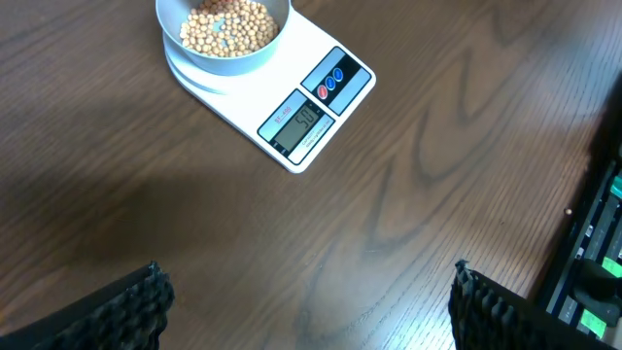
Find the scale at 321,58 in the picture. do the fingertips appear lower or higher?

In the picture, the fingertips appear lower than the scale at 321,58.

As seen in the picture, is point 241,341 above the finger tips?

No.

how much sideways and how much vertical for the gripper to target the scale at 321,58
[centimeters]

Depth aside, aligning with the scale at 321,58 needs a move of 0.9 cm right and 3.3 cm up.

